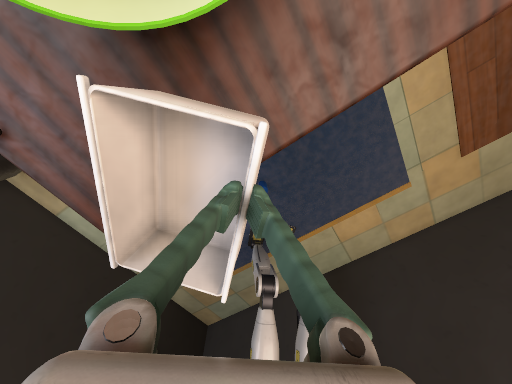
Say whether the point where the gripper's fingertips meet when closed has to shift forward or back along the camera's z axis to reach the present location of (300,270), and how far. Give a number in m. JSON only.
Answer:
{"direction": "back", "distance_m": 0.078}

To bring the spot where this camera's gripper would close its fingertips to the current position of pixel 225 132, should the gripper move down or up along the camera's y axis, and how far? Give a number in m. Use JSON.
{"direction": "up", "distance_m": 0.074}

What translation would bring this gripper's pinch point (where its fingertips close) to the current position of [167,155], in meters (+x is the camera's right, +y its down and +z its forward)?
(-0.102, -0.052, 0.066)

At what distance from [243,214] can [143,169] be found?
149 millimetres

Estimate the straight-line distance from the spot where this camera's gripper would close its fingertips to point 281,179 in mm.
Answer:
988

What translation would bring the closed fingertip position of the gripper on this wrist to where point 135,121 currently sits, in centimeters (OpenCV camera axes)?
(-11.5, -7.9, 2.2)

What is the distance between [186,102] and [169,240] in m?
0.200

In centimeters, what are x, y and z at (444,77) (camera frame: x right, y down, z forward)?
(94.9, -57.6, 95.0)

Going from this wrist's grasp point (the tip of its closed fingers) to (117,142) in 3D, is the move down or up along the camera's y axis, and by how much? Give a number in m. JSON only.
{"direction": "up", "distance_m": 0.053}

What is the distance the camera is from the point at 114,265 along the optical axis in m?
0.229

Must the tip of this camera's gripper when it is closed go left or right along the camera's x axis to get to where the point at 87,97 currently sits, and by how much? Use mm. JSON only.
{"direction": "left", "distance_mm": 120}

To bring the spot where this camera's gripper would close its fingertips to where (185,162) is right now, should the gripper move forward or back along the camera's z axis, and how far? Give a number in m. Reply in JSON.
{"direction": "forward", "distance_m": 0.066}

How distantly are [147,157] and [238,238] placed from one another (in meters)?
0.154

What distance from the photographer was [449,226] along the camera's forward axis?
1.307m

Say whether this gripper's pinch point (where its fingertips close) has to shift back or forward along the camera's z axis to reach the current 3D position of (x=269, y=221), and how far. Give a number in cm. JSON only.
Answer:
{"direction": "back", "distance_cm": 3.9}

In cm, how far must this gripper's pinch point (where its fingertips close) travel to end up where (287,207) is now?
108.8

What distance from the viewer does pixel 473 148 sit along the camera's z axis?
44.07 inches

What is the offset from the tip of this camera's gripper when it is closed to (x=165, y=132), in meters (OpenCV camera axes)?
(-0.099, -0.078, 0.054)

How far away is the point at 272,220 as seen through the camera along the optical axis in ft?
0.443

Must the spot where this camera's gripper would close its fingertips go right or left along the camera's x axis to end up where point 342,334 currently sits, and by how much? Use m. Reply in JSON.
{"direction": "right", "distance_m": 0.043}
